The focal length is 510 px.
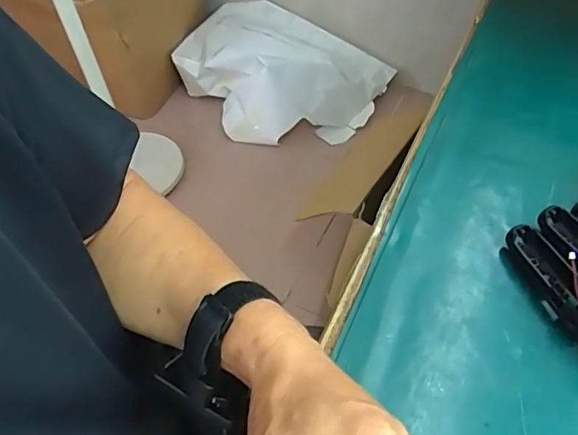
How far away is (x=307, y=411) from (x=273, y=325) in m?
0.06

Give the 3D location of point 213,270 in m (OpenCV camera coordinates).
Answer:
(-0.050, 0.035, 0.340)

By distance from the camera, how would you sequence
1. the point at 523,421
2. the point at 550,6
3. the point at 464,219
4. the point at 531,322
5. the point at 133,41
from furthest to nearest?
1. the point at 133,41
2. the point at 550,6
3. the point at 464,219
4. the point at 531,322
5. the point at 523,421

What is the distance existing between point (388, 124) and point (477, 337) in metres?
1.32

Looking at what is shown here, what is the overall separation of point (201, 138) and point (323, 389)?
147.1 cm

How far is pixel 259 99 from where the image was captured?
1.54m

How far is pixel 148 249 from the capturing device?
34.7cm

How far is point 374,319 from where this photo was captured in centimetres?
37.1

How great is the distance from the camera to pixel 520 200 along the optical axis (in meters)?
0.42

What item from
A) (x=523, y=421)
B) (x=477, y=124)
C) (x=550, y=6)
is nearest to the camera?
(x=523, y=421)

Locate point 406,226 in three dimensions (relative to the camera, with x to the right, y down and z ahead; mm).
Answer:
(97, 8, 413)

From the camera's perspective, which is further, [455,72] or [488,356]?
[455,72]

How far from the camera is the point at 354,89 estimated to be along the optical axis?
1599 mm

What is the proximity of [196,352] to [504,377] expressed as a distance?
0.679 feet

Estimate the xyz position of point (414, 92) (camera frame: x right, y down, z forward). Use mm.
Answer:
(432, -430, 1717)

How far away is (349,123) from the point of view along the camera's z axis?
158.9 cm

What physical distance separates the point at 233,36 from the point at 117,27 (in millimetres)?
331

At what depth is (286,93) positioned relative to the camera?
1.53 meters

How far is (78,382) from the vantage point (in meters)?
0.29

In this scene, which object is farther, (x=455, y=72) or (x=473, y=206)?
(x=455, y=72)

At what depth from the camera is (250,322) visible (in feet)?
1.00

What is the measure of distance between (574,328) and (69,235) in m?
0.34

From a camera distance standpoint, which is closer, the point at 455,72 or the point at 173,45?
the point at 455,72
